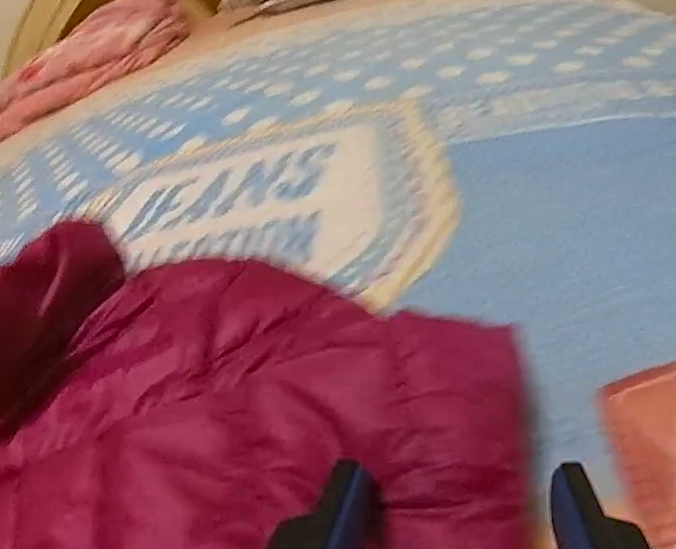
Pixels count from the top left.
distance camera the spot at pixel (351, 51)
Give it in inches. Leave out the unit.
24.8

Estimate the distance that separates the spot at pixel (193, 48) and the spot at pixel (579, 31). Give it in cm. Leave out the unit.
84.3

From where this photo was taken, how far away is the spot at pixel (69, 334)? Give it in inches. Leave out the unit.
9.3

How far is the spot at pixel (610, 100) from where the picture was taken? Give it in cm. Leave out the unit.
35.8

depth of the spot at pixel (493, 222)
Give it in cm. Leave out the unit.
26.7

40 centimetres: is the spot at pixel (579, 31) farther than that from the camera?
Yes.

